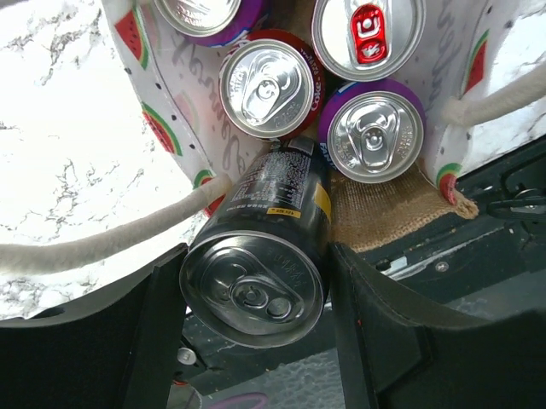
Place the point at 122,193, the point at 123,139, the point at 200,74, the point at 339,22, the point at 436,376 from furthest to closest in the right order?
1. the point at 122,193
2. the point at 123,139
3. the point at 200,74
4. the point at 339,22
5. the point at 436,376

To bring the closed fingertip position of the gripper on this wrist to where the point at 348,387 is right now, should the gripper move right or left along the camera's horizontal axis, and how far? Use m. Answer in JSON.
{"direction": "right", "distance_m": 0.031}

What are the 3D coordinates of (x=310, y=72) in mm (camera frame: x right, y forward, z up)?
(19, 184, 76)

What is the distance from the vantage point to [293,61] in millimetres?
183

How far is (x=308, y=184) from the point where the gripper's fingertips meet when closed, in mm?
41

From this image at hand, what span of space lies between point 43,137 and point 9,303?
27.0cm

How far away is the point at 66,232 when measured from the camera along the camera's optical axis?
39.9 cm

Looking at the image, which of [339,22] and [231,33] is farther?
[231,33]

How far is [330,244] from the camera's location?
14.2cm

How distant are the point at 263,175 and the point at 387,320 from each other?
0.337ft

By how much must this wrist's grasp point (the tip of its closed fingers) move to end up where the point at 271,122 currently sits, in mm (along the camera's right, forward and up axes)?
(5, 48, 70)

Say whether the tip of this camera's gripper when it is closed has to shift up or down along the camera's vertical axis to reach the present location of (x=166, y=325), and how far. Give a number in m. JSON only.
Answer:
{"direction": "down", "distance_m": 0.020}

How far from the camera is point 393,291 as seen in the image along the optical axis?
0.090 metres

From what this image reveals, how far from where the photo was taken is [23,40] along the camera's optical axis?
0.314m

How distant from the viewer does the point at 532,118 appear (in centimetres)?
28.0

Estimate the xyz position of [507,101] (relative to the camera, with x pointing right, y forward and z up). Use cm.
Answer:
(8.3, 11.9, 3.8)

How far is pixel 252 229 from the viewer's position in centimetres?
11.9

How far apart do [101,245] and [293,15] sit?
0.224 meters

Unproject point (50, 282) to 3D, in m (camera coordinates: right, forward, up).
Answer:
(-0.298, 0.437, -0.097)

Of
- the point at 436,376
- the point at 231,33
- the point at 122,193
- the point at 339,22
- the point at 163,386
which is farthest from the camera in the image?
the point at 122,193

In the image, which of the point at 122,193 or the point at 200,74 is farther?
the point at 122,193

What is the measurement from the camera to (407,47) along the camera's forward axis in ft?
0.515

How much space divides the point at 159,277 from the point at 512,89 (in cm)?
13.6

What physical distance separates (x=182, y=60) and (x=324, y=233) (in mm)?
150

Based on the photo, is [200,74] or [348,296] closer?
[348,296]

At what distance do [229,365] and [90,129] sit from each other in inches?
13.33

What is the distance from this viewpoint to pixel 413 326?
60 millimetres
